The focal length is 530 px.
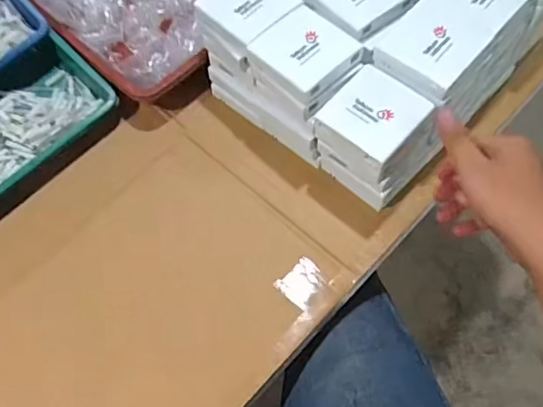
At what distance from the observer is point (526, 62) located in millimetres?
674

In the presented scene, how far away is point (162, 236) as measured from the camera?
60.7 cm

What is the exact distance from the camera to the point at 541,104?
154.8cm

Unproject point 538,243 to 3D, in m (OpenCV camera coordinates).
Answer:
(0.197, 0.029, 0.399)

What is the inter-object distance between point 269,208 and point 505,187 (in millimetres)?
261

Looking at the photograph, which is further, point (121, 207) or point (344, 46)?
point (121, 207)

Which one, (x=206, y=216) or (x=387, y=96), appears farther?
(x=206, y=216)

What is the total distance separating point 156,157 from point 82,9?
0.796ft

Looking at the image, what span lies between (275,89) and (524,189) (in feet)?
0.843

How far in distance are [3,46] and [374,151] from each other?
0.456m

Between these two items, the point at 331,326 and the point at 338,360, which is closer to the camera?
the point at 338,360

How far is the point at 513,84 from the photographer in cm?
65.7

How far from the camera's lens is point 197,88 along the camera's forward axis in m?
0.658

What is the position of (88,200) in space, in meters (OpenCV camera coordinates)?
(-0.211, -0.003, 0.607)

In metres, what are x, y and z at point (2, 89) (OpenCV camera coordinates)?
(-0.328, -0.138, 0.640)

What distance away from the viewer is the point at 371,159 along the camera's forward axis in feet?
1.684

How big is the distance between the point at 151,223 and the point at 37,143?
6.71 inches

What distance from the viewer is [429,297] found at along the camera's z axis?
4.228ft

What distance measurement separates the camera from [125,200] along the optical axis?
61.4 cm

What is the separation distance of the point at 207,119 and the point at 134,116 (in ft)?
0.299

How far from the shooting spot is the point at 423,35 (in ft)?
1.785

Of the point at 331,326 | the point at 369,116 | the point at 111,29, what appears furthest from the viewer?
the point at 111,29

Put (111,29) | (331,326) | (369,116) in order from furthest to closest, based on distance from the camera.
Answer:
(111,29) > (331,326) > (369,116)
